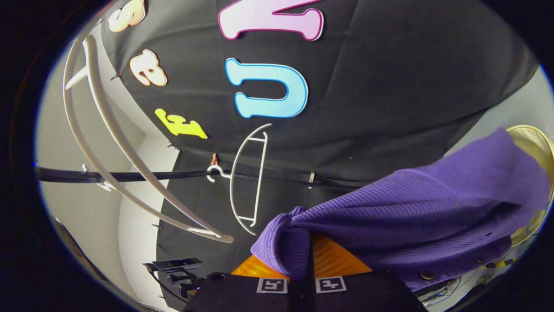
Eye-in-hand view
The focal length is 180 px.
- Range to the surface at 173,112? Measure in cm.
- Approx. 76.3 centimetres
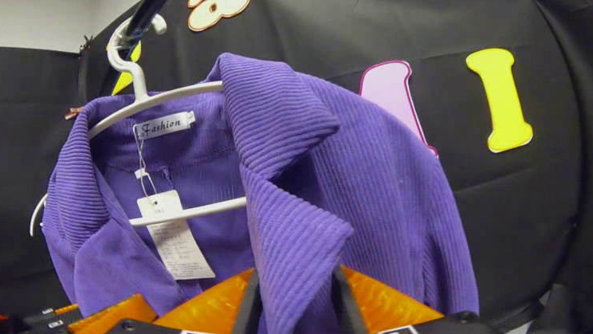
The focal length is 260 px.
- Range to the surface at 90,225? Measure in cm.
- Approx. 13.0 centimetres
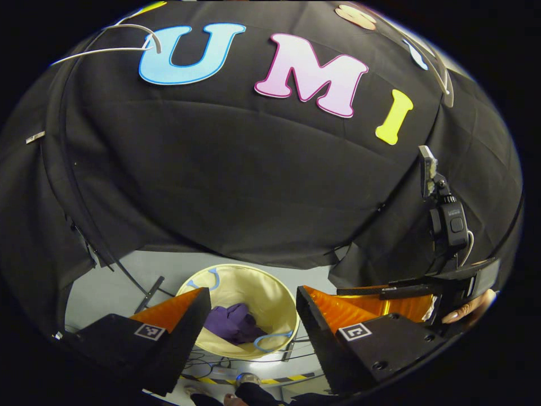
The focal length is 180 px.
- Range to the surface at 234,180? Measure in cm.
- Approx. 66.0 centimetres
